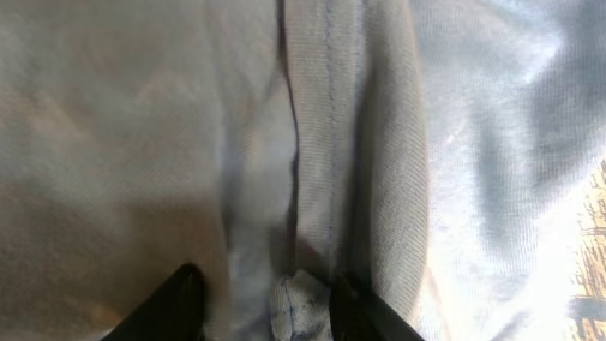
Operator: How far in the gripper's pointing direction does the cloth at pixel <286, 108> lie beyond the fingertips? Answer in cm. Round it. Digits only.
Robot: 2
Operator: To point the jaws dead-on at the cloth at pixel <286, 108>, how much should they move horizontally and vertically in the end effector's frame? Answer in cm. Round it.
Robot: right by 0, then up by 4
